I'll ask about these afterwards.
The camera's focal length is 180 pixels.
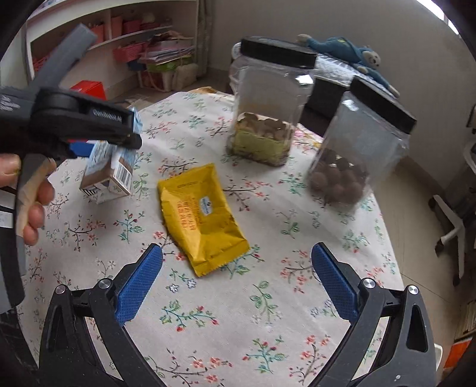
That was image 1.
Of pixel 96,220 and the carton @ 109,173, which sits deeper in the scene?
pixel 96,220
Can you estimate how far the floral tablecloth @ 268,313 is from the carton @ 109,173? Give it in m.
0.197 metres
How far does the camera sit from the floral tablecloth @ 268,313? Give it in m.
0.151 metres
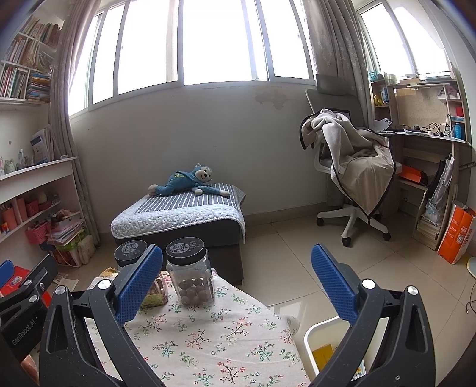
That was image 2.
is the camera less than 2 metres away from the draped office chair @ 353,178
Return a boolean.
true
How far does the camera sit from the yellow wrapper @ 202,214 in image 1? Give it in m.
0.195 metres
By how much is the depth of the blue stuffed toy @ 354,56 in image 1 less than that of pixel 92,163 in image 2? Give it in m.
0.590 metres
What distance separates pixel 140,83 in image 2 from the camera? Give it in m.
1.010 metres
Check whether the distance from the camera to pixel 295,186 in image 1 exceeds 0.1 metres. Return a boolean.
true
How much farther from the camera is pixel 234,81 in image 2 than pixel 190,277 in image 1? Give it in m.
0.931 metres
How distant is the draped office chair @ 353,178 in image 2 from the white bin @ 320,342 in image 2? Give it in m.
0.742 metres
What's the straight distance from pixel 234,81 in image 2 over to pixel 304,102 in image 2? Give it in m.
0.537 metres
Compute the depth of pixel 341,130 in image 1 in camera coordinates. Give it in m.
0.170 metres
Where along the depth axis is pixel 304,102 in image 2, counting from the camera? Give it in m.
1.201 metres
